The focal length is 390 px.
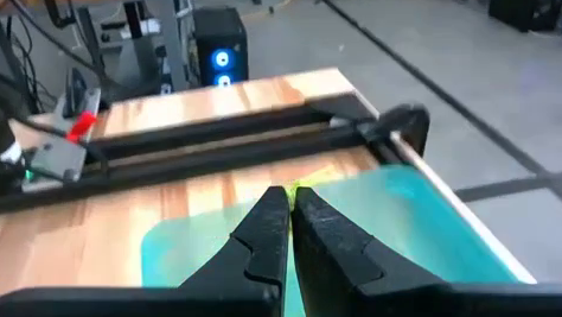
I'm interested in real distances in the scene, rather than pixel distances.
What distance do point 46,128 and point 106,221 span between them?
12.4 cm

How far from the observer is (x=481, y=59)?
2.568m

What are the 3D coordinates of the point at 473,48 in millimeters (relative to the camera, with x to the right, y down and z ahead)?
(1350, -777, 2734)

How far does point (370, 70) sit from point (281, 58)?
0.620 metres

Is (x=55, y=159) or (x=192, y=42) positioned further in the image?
(x=192, y=42)

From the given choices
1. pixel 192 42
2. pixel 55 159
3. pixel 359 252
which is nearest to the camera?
pixel 359 252

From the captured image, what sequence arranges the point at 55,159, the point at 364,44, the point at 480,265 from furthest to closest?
the point at 364,44 → the point at 55,159 → the point at 480,265

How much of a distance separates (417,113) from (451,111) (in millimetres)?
1848

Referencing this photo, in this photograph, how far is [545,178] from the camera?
5.382 ft

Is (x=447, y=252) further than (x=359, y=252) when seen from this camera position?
Yes

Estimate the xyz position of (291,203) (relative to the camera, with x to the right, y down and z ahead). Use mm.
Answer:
(2, 11, 97)

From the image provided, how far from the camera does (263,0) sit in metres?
3.849

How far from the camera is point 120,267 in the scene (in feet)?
0.950

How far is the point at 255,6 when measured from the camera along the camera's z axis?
374.8cm

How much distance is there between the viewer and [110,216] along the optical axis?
334mm

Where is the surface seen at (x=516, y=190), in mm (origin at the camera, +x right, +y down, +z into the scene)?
(942, 127, 1592)

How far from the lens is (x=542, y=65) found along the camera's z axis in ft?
8.087

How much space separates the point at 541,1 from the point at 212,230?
3253mm

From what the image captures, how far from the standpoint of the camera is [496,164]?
1.703m

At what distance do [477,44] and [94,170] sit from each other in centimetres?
299.1

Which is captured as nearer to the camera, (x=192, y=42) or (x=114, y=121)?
(x=114, y=121)

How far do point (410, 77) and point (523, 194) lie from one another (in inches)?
41.14

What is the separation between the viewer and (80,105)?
0.433 meters
